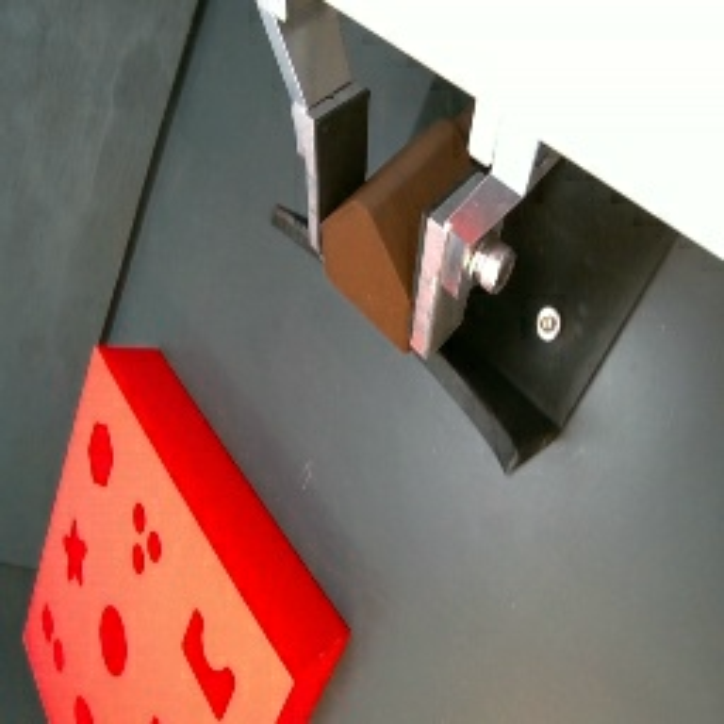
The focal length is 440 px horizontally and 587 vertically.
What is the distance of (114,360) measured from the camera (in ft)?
1.04

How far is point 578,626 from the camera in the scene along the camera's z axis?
185 millimetres

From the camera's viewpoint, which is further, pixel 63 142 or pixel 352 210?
pixel 63 142

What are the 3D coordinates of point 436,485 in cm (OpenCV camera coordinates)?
(4.2, 4.5, 22.2)

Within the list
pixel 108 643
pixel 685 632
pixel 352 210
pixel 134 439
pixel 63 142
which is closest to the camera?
pixel 352 210

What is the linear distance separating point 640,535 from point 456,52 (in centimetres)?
16.2

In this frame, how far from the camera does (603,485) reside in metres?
0.18

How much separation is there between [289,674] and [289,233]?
155 millimetres

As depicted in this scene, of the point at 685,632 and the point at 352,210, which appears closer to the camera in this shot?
the point at 352,210

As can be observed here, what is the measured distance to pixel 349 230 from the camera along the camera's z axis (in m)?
0.14

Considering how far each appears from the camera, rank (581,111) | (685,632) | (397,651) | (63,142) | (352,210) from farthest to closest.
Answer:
(63,142) > (397,651) > (685,632) > (352,210) > (581,111)

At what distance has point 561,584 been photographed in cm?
18.9

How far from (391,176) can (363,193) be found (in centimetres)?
1.1

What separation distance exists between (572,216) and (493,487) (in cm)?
9.6

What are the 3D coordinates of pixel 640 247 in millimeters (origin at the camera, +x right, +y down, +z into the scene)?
(110, -34, 168)

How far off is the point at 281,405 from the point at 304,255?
0.07m

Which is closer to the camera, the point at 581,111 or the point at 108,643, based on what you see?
the point at 581,111

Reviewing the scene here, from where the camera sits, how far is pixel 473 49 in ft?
0.25

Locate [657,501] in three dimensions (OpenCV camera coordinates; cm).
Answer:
(11.8, 4.0, 17.0)

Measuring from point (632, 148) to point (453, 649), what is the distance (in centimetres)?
19.8

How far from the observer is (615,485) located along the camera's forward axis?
7.00 inches

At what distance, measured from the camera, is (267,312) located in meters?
0.29

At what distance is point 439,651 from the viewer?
0.22 metres
